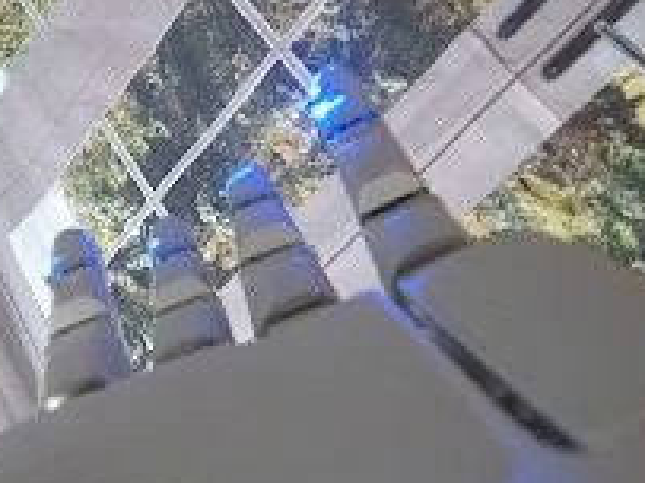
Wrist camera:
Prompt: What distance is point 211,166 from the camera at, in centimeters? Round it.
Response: About 68 cm.

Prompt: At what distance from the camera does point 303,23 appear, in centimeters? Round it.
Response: About 64 cm.

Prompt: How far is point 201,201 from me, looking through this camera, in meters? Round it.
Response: Its depth is about 0.69 m.

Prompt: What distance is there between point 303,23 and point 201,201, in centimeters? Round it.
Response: About 18 cm, straight-line.

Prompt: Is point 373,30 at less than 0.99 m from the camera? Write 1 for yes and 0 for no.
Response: 1

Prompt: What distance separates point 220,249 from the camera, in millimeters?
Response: The camera is 682 mm from point 220,249.

